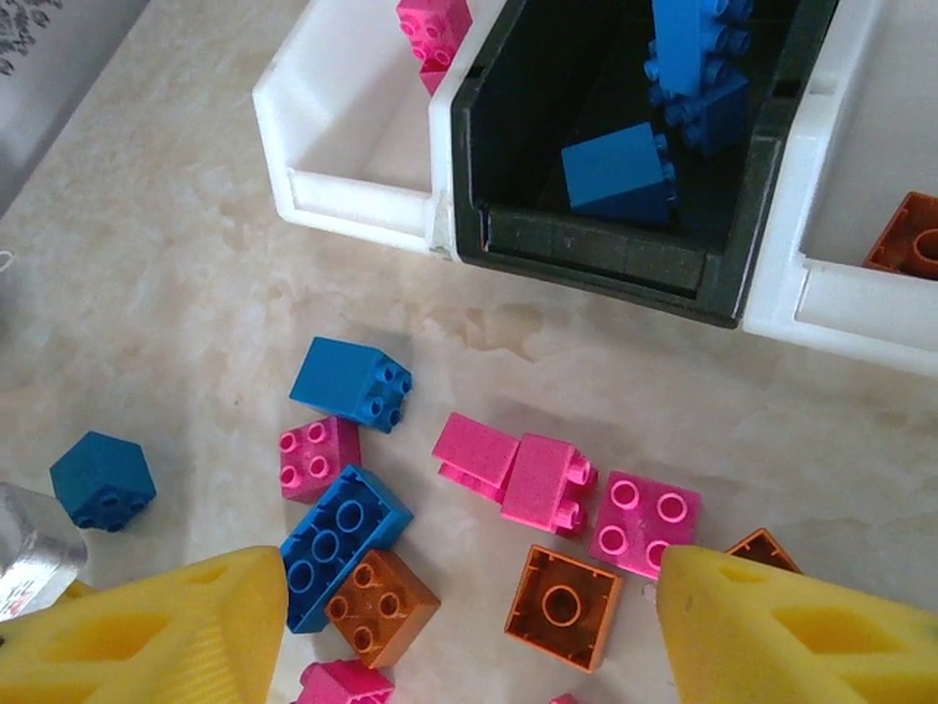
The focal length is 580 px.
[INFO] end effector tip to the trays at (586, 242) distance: 6.2 in.
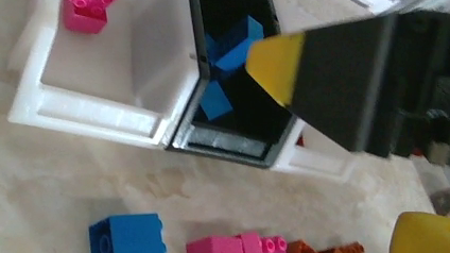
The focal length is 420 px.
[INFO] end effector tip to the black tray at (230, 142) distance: 10.7 in.
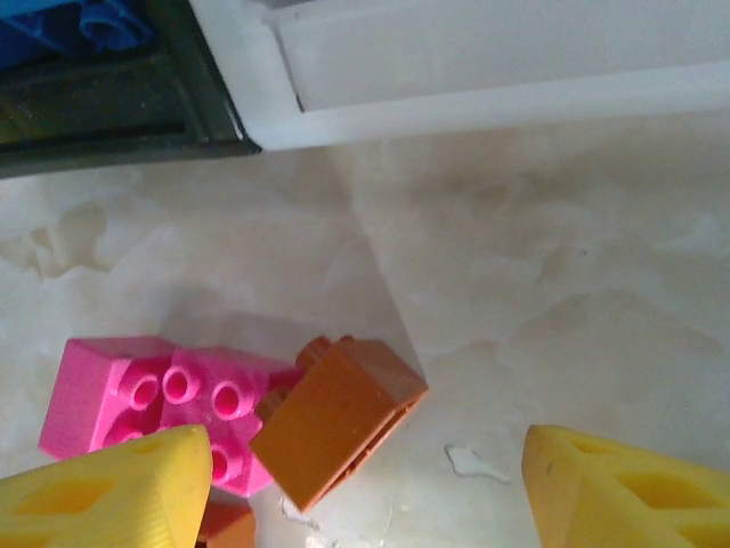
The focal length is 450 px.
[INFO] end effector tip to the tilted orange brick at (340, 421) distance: 0.3 in.
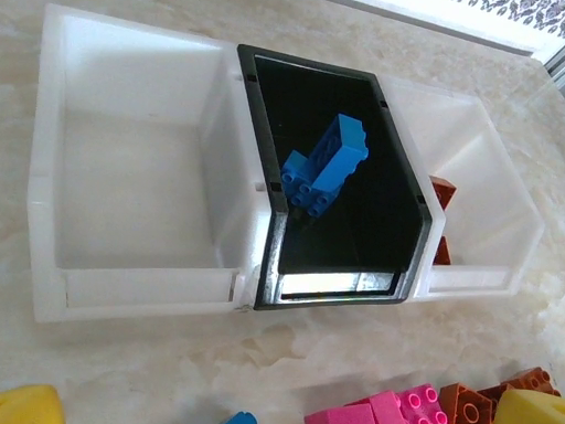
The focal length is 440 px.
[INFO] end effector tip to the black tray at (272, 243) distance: 6.5 in.
